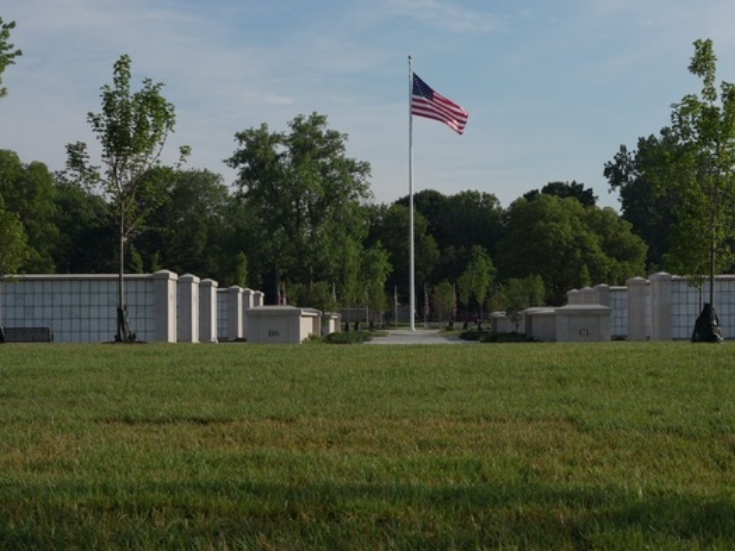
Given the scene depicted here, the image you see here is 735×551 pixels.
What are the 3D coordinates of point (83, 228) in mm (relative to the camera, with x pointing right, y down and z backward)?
(-21064, -3476, -79099)

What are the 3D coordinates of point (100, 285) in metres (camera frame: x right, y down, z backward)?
(-8.40, 0.33, -33.48)

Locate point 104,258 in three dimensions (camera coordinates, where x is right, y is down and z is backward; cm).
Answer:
(-1940, -129, -7861)

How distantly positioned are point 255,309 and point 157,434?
25841 millimetres

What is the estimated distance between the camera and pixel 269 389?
1022cm

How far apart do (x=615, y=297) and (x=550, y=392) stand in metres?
31.0

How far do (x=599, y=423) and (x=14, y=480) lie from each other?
392cm

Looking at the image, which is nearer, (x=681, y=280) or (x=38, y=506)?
(x=38, y=506)

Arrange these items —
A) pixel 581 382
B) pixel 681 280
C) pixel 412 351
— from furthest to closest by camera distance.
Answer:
pixel 681 280 > pixel 412 351 > pixel 581 382

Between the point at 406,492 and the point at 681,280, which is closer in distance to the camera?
the point at 406,492

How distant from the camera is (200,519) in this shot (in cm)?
432

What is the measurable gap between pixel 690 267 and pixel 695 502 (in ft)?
82.9

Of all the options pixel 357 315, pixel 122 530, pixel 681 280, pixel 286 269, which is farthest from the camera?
pixel 357 315

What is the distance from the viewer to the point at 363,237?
200ft

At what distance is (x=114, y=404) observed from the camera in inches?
349

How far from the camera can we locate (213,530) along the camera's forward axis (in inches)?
163

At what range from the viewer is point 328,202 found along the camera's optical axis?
58.9 m

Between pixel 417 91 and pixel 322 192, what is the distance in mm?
17647

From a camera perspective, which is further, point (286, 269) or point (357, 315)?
point (357, 315)

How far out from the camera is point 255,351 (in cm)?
1906

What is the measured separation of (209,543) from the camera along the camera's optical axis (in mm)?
3907

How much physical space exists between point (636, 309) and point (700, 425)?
101 feet

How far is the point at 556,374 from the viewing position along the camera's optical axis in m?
11.8
